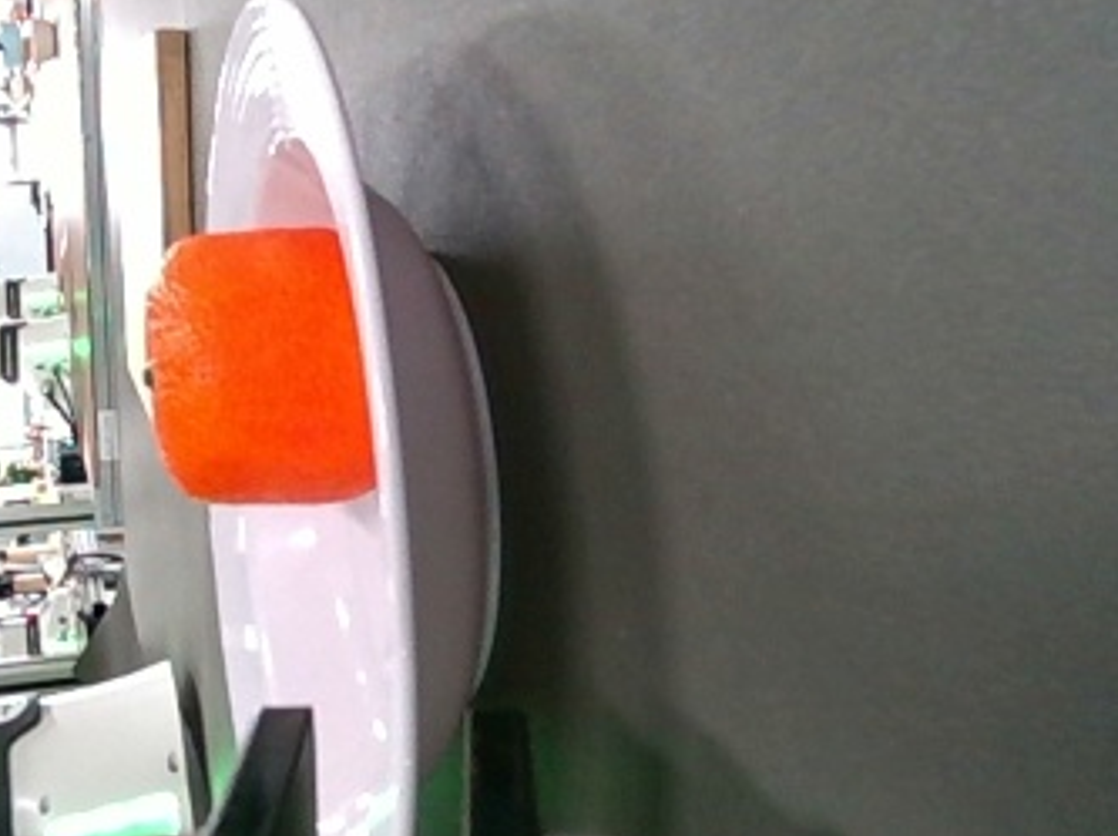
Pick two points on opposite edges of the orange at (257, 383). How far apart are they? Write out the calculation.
True size ≈ 6.0 cm
Edges: (242, 229), (270, 506)
Size in the image = √((270 − 242)² + (506 − 229)²) = 278 px
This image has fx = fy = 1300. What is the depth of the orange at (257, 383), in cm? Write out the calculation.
Depth = focal length × true size ÷ size in the image = 1300 × 6.0 ÷ 278 = 28.1 cm
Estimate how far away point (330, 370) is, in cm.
25.8
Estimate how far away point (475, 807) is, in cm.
13.4
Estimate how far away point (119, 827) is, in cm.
76.2
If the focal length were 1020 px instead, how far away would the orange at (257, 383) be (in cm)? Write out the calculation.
Depth = focal length × true size ÷ size in the image = 1020 × 6.0 ÷ 278 = 22.0 cm
